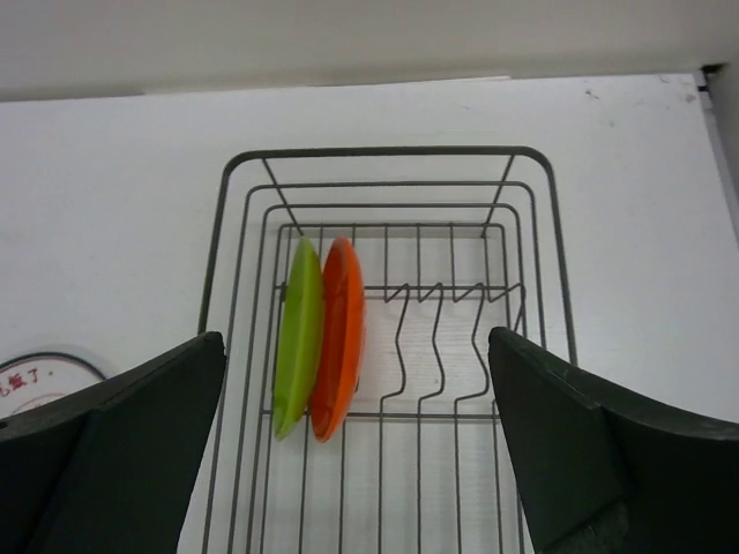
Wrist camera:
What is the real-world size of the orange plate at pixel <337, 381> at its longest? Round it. ~13 cm
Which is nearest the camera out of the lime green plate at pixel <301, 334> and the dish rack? the lime green plate
